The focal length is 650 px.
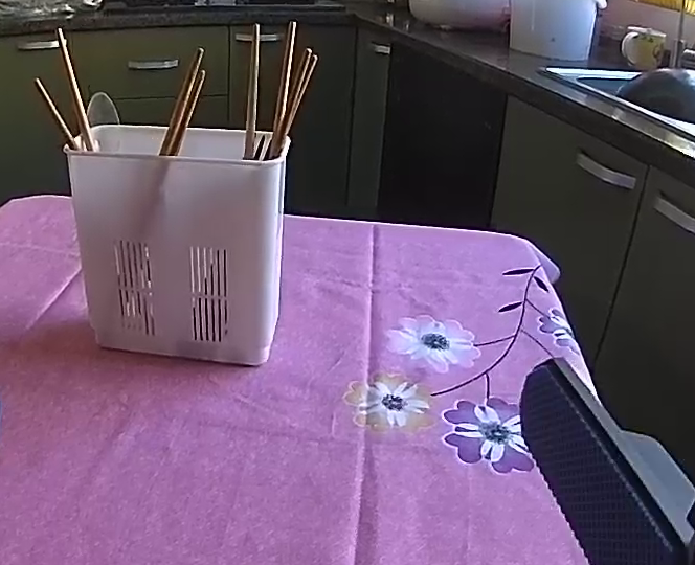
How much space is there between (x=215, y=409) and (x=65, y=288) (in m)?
0.210

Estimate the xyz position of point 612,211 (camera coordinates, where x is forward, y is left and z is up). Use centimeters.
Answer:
(91.4, -40.3, 9.5)

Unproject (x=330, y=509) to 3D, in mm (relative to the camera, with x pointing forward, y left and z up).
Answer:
(355, 7, -130)

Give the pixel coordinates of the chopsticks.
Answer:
[285, 92]

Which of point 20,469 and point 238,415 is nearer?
point 20,469

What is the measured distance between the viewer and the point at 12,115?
5.587 ft

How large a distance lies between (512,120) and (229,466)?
95.7 centimetres

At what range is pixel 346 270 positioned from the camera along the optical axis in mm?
603

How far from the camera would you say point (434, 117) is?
1.476 m

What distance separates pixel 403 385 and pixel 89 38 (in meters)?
1.627

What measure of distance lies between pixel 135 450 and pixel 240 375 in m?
0.103

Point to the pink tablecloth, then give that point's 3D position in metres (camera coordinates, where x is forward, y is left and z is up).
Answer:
(217, 511), at (0.344, 0.069, -0.130)

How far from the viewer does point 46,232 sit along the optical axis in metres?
0.621

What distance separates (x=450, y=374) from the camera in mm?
476

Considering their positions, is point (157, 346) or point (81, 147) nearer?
point (81, 147)

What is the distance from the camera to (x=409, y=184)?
167.0cm

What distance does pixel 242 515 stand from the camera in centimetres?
34.3

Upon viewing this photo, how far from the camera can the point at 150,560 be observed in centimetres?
30.6
